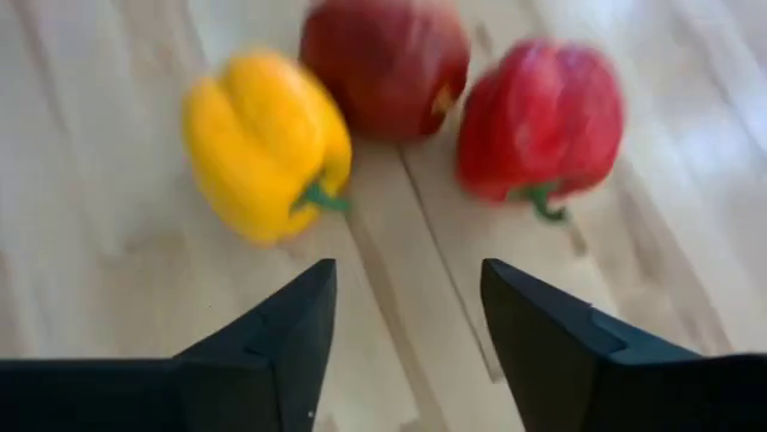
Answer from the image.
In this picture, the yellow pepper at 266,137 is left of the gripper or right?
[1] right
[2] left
2
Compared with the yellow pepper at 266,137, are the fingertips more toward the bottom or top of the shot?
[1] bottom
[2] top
1
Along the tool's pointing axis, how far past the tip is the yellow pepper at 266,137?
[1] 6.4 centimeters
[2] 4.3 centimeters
1
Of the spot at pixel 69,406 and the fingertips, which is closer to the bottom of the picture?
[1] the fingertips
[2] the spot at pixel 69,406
2
